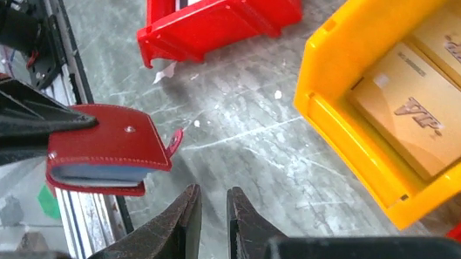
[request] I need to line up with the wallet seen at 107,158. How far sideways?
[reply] left: 7.8cm
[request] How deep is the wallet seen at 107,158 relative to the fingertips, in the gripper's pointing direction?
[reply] 6.1cm
